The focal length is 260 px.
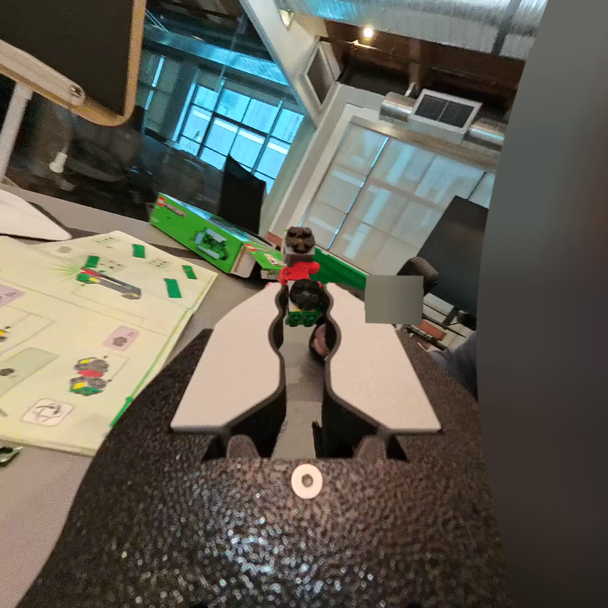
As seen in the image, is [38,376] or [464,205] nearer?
[38,376]

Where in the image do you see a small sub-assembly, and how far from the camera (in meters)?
(301, 279), 0.131 meters

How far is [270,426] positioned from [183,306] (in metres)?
0.28

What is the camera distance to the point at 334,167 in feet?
14.50

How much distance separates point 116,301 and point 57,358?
0.08 metres

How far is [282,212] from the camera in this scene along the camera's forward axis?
14.809 ft

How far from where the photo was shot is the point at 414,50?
2846 millimetres

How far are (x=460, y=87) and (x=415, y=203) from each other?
1.41 m

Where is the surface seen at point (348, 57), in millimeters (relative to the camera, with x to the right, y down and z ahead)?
(633, -3536, 3655)

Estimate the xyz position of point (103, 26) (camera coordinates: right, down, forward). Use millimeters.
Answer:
(-241, -334, 307)

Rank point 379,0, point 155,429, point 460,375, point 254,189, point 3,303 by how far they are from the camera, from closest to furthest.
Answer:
point 155,429
point 3,303
point 460,375
point 254,189
point 379,0

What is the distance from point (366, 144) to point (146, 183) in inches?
131.91

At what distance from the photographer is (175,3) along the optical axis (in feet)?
12.46

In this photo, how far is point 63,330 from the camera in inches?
7.50

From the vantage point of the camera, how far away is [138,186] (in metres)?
2.89

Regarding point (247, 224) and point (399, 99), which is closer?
point (247, 224)

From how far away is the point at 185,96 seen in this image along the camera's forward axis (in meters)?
4.82

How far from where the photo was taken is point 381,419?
65 mm
